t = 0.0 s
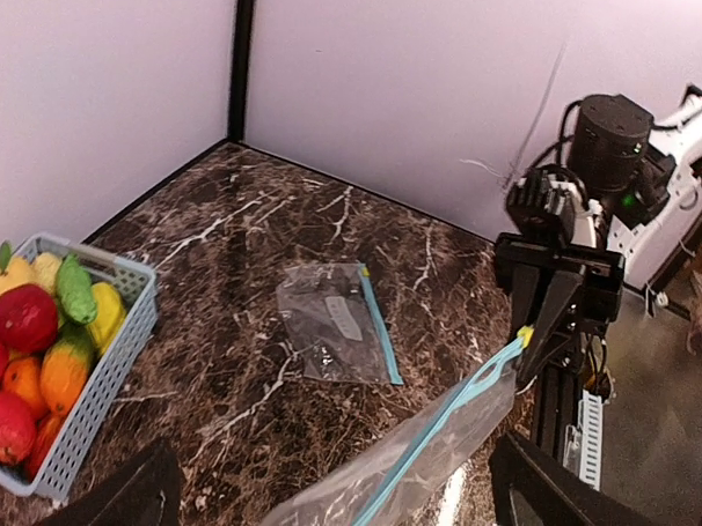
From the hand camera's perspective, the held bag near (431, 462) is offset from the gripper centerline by 8 centimetres down.
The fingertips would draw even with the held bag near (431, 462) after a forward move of 6 centimetres.
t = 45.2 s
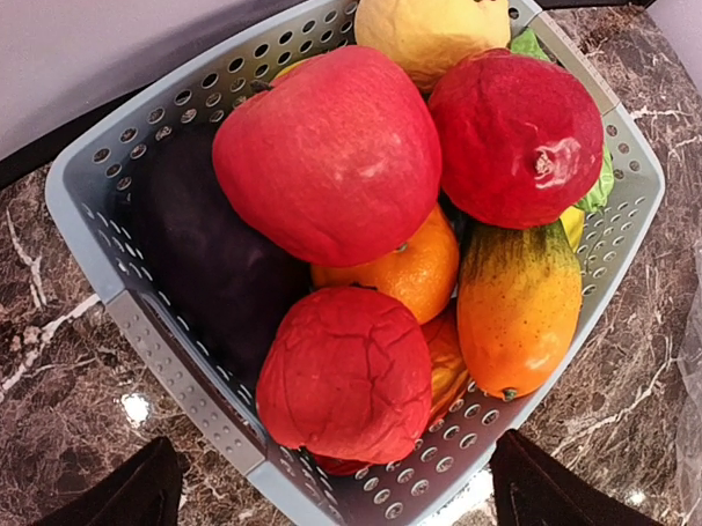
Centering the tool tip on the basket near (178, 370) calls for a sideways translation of 5 centimetres left.
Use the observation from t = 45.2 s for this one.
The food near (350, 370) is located 3 centimetres from the end effector's fingertips.
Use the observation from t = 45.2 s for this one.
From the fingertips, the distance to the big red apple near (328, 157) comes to 8 centimetres.
